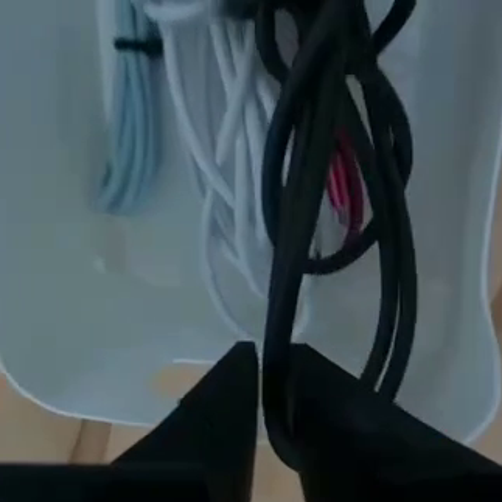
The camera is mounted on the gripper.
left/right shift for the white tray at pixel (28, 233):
left: 7.3 centimeters
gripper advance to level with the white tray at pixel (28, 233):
5.2 centimeters
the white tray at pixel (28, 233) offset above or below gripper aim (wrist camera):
up: 1.8 centimeters
